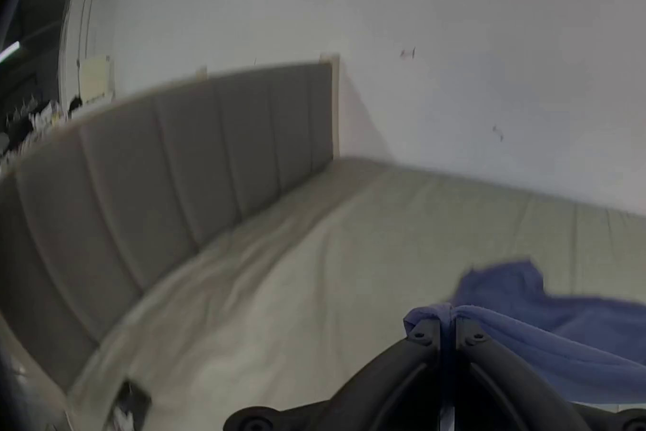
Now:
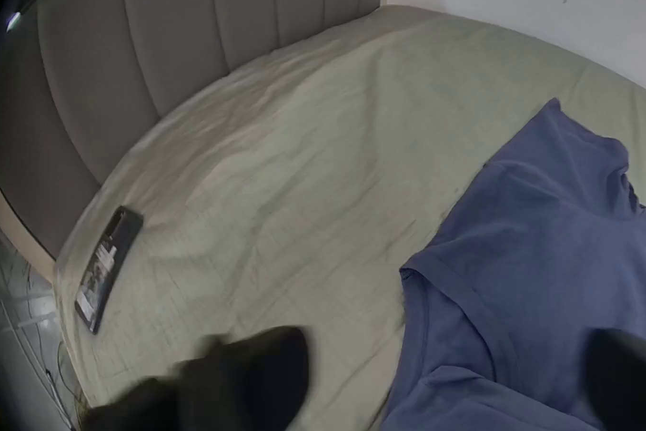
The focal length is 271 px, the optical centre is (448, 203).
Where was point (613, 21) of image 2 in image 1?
[550, 148]
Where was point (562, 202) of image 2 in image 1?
hidden
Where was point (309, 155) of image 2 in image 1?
[278, 369]
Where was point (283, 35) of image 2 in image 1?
[243, 208]
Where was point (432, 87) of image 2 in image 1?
[374, 284]
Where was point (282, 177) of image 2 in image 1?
[261, 389]
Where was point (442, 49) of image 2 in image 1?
[386, 226]
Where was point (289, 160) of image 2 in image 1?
[263, 373]
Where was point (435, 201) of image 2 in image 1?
hidden
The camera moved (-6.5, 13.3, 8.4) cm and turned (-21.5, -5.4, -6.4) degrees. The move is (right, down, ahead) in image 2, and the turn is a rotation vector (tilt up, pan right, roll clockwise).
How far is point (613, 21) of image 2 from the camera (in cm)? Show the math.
In image 1: (550, 148)
Lens distortion: too large to triangulate
Estimated depth ~ 61.6 cm
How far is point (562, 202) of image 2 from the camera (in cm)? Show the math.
In image 1: hidden, so can't triangulate
Estimated depth ~ 26.8 cm
